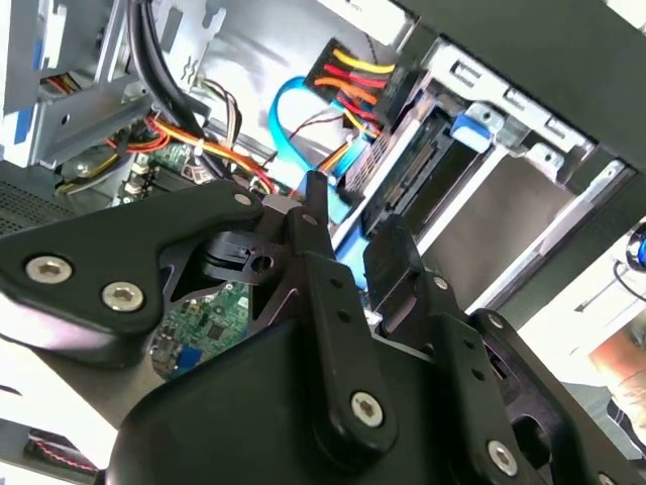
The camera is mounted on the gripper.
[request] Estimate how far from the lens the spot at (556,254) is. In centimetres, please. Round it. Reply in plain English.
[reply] It's 18 centimeters away.
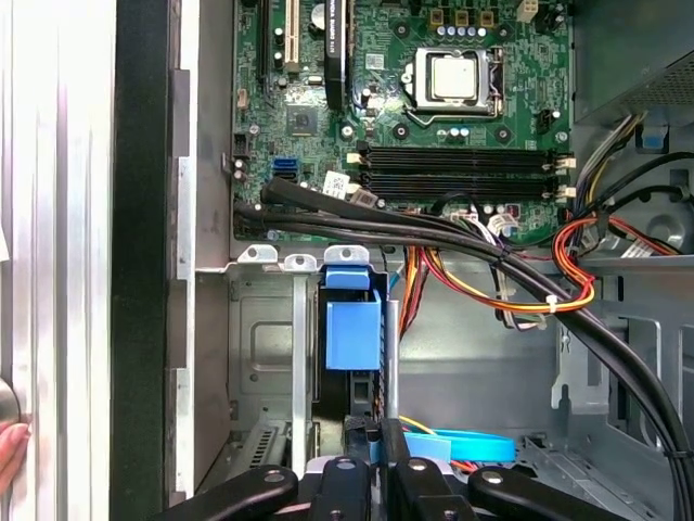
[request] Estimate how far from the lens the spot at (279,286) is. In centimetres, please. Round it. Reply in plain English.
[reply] It's 32 centimeters away.
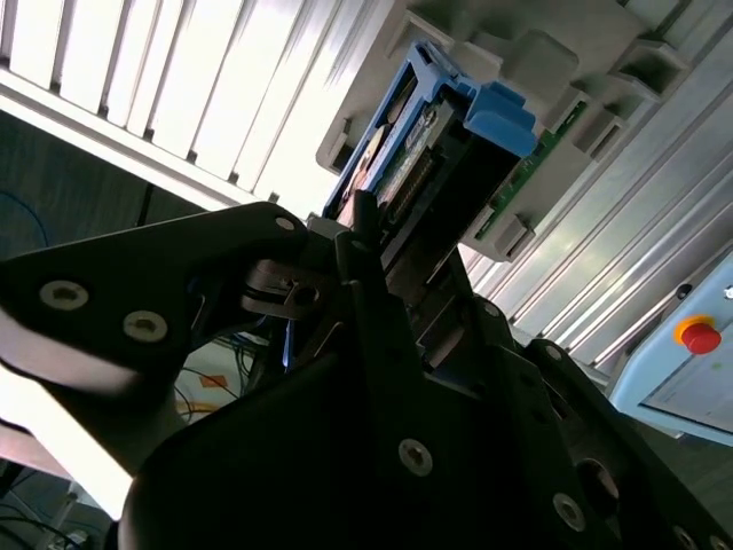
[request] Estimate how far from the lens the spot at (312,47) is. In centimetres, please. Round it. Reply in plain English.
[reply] It's 35 centimeters away.
